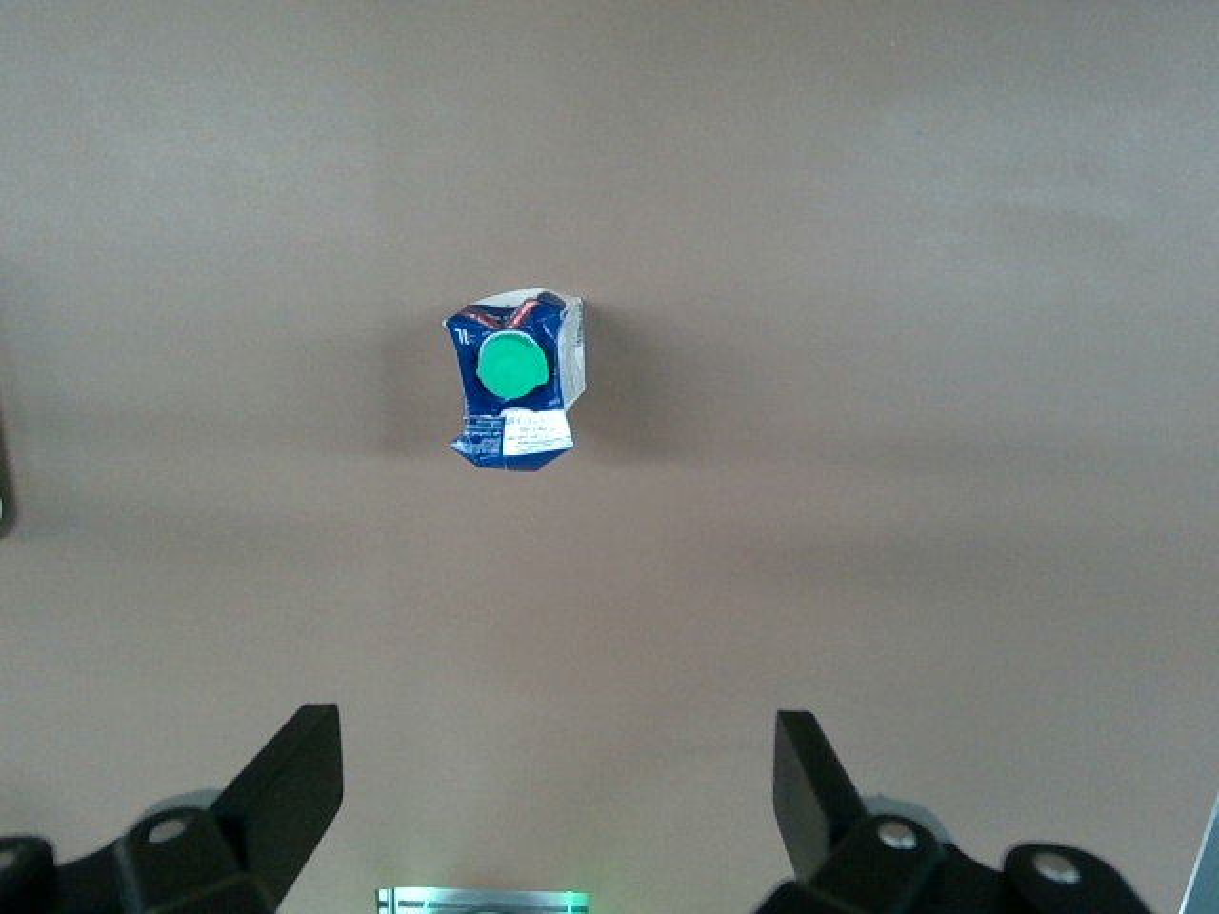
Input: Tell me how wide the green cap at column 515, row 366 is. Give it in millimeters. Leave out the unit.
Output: 35
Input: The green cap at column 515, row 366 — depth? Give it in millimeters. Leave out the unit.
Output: 363
